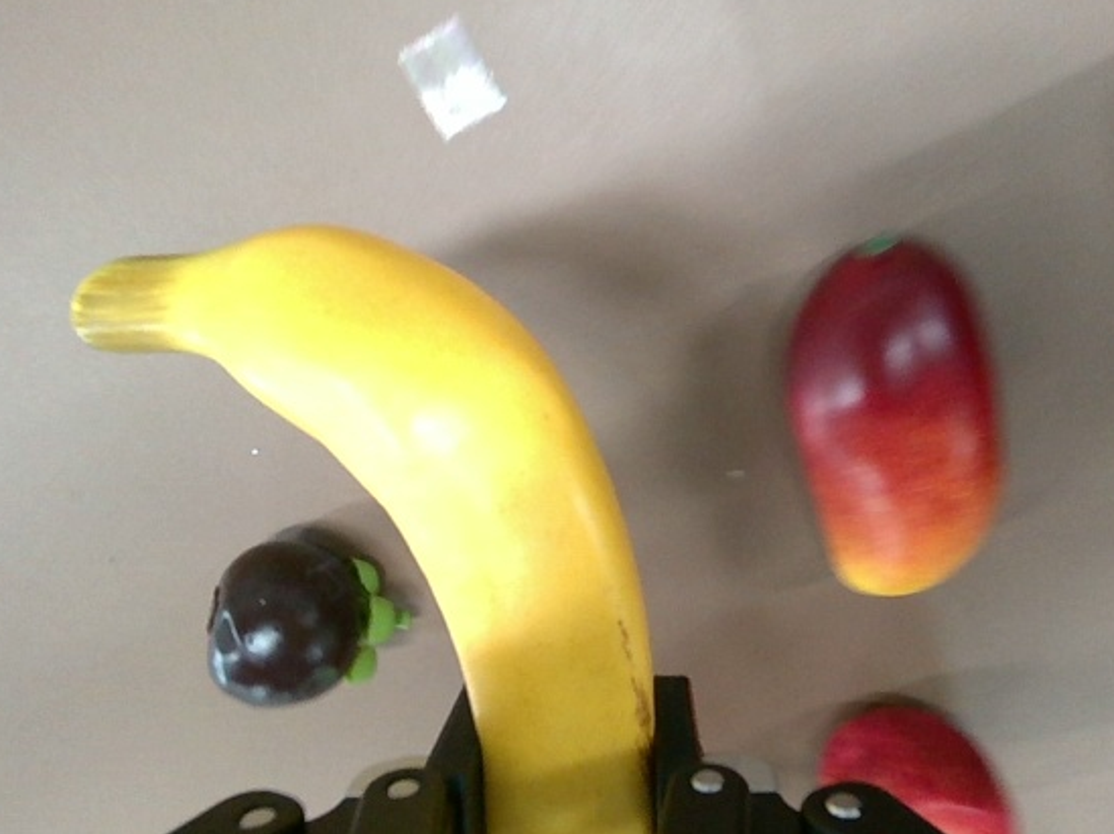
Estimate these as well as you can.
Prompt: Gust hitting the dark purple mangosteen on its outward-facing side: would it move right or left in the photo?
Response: right

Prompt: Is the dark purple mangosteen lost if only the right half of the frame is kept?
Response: yes

